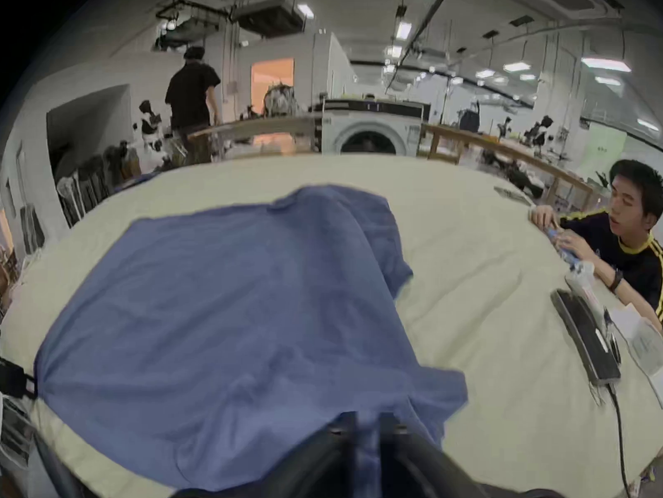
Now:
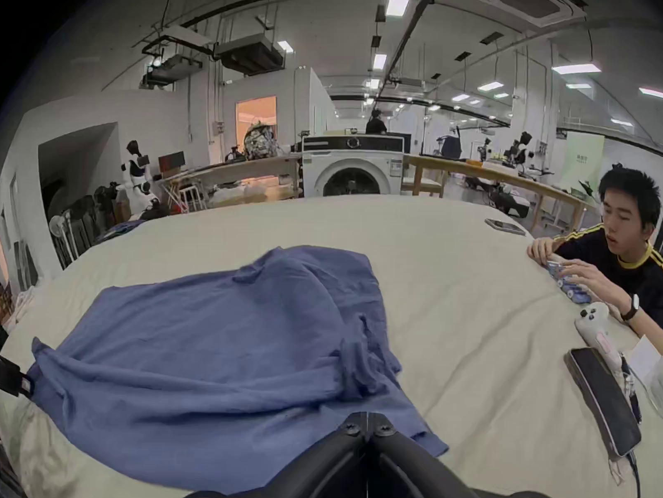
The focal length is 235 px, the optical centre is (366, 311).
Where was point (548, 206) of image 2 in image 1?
[563, 191]
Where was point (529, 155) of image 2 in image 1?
[548, 138]
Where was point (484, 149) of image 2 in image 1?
[504, 127]
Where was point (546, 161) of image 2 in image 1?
[566, 147]
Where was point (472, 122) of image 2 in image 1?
[495, 99]
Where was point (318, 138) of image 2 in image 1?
[338, 100]
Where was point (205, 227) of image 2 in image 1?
[229, 174]
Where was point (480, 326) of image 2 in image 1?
[479, 260]
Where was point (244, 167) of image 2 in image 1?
[261, 125]
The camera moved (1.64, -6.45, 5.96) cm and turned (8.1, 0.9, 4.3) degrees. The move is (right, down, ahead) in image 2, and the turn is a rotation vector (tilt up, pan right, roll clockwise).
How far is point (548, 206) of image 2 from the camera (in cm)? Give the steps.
Same point in image 1: (563, 191)
Lens distortion: too large to triangulate
Estimated depth ≈ 380.6 cm
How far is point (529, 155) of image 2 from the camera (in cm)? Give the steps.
Same point in image 1: (548, 138)
Lens distortion: too large to triangulate
Estimated depth ≈ 268.5 cm
